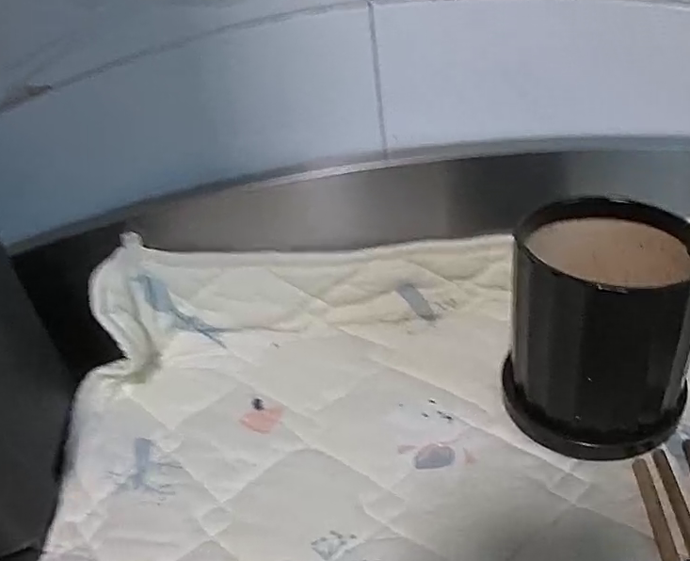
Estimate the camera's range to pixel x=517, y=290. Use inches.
The camera is separated from pixel x=517, y=290 by 11.2 inches.
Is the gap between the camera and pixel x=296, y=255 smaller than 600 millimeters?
yes
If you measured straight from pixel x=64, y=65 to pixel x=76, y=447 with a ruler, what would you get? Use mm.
Measured in 3D, the distance from pixel x=64, y=65 to pixel x=76, y=447 is 267 millimeters.
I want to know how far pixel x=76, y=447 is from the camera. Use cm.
Pixel x=76, y=447 lies at roughly 36.6 centimeters from the camera.
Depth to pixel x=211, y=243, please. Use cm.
The camera is separated from pixel x=211, y=243 by 41.6 centimeters.
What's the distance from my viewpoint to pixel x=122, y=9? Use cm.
From the lens, pixel x=122, y=9 is about 35.2 centimeters away.
